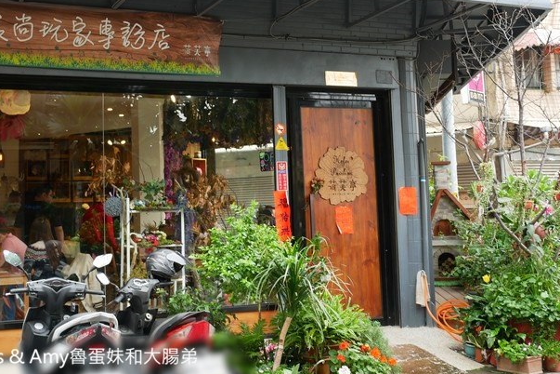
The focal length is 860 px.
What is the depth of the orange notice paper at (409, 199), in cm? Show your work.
Endpoints: (408, 186), (408, 215)
True size ~ 31.8 cm
Apparent size = 215 - 186 = 29 px
Distance = focal length * true size / apparent size = 860 * 31.8 / 29 = 943.0 cm
